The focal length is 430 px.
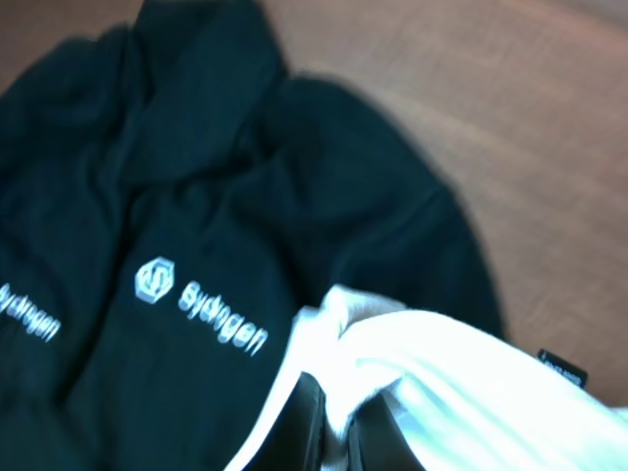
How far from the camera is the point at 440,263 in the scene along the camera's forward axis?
202mm

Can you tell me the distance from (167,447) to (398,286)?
143 millimetres

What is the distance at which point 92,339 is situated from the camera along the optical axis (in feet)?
0.824

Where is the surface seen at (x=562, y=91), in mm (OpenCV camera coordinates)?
(134, -78, 225)

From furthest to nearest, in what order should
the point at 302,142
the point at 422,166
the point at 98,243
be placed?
1. the point at 98,243
2. the point at 302,142
3. the point at 422,166

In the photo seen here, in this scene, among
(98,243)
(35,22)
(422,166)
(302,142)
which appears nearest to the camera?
(422,166)

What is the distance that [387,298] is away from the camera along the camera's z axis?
20.8cm

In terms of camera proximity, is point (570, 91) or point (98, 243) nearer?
point (570, 91)

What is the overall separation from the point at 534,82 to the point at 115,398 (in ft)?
0.938

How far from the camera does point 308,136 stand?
0.236m

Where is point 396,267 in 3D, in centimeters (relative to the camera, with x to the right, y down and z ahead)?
(4.0, 1.5, 20.8)

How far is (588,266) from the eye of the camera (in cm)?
20.0

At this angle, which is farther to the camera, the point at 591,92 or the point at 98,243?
the point at 98,243

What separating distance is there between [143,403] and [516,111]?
0.834ft

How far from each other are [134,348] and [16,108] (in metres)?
0.173

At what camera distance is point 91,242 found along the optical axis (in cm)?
26.1

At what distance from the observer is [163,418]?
229mm

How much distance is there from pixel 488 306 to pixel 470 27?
164 millimetres

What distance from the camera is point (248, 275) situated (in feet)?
0.748

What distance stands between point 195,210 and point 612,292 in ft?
0.720

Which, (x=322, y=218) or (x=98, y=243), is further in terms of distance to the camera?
(x=98, y=243)

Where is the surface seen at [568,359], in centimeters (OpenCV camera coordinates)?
(11.8, 5.7, 19.2)

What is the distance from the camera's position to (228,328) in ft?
0.749
